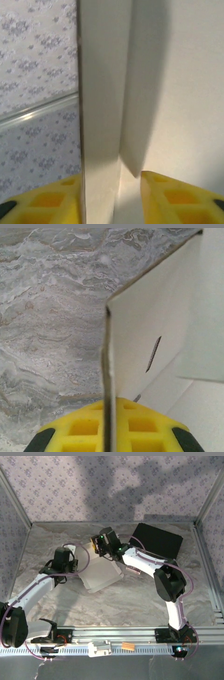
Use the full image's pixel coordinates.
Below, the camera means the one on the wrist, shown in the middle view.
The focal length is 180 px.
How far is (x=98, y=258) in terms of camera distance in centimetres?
29.9

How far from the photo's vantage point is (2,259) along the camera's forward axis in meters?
0.323

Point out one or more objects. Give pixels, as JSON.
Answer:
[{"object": "paper box", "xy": [154, 335]}]

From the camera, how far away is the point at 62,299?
0.914 feet

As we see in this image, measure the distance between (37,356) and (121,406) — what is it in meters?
0.202

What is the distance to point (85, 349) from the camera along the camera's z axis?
0.808ft

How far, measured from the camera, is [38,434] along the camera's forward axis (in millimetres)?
61

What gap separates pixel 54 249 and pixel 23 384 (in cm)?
23.2

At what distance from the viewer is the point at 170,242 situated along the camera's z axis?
0.968 ft

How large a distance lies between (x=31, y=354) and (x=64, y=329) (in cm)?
5.8

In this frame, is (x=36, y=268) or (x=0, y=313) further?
(x=36, y=268)

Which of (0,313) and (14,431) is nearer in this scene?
(14,431)

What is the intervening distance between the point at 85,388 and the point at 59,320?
10.5cm

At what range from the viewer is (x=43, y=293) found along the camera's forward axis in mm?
286

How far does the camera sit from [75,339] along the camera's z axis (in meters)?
0.253

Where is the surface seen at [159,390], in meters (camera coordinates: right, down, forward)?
(0.054, 0.058, 0.209)

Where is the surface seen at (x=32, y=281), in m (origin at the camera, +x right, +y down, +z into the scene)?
(-0.131, -0.096, 0.298)

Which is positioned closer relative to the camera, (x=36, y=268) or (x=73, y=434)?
(x=73, y=434)
